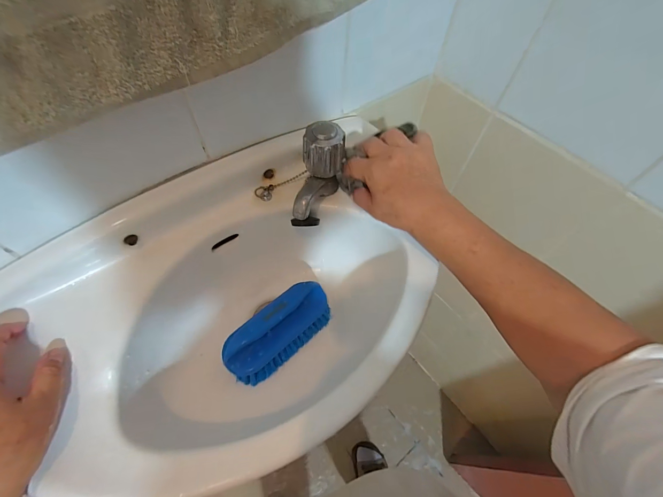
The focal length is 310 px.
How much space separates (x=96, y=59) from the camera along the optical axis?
19.9 cm

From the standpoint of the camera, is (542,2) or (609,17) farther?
(542,2)

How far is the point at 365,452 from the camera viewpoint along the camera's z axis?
1.085 meters

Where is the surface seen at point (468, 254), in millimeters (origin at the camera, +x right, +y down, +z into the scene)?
(131, 5, 297)

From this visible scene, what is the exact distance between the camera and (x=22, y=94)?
0.618 feet

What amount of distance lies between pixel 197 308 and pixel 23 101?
0.830 ft

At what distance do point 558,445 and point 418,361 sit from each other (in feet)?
3.479

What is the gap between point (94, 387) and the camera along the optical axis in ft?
0.917

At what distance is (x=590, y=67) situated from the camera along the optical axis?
364 millimetres

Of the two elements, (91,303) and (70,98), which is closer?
(70,98)

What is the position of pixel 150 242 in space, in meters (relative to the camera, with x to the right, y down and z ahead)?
(-0.197, -0.007, 0.340)

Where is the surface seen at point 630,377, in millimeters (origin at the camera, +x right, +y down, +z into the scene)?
(206, 89, 215)

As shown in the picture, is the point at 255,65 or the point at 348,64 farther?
the point at 348,64

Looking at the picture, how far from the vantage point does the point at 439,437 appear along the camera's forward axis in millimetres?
1139

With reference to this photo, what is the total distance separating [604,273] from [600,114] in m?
0.215

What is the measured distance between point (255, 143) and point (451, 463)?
1232 millimetres

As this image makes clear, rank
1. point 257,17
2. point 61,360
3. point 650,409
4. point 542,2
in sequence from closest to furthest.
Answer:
point 650,409 < point 257,17 < point 61,360 < point 542,2

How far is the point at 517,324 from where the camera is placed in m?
0.280

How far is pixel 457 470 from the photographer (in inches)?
42.27

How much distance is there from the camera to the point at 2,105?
0.188 meters

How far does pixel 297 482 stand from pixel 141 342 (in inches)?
40.12

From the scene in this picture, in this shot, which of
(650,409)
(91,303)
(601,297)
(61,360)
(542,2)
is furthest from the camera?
(601,297)

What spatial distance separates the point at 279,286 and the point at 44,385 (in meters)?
0.262
